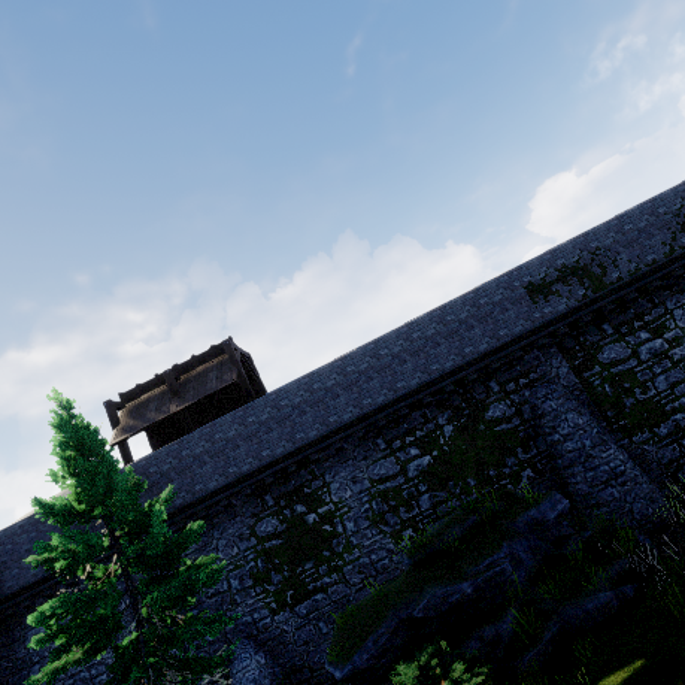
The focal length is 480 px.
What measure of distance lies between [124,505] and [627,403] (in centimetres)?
1742

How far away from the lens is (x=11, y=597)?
18.8 m

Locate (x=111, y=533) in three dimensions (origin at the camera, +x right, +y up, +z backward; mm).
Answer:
(-5807, -4822, -11850)

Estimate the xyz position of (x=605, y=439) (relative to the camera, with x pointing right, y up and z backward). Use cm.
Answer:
(929, -347, -1686)

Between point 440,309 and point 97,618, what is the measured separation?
1500 centimetres

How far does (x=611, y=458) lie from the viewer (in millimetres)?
16364

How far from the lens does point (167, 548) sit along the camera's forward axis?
38.1 ft

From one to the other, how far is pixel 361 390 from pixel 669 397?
1153 centimetres

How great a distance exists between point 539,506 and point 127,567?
11296mm

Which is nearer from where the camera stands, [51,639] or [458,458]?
[51,639]

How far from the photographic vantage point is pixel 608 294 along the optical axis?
18.7m

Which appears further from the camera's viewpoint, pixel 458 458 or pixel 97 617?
pixel 458 458

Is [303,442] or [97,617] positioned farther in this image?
[303,442]

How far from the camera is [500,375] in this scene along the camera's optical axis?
1880cm

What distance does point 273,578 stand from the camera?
18.1 meters

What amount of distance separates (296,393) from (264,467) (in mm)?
3186

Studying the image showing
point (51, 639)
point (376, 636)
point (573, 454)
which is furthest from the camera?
point (573, 454)

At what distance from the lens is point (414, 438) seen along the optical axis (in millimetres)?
18776

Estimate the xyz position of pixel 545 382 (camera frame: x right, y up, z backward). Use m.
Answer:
(7.92, -1.62, -18.65)

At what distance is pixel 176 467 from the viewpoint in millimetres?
19215

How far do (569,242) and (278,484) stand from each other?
50.0 feet

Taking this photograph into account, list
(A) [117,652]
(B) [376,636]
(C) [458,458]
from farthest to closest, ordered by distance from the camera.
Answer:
(C) [458,458], (B) [376,636], (A) [117,652]

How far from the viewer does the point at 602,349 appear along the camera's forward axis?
18672mm
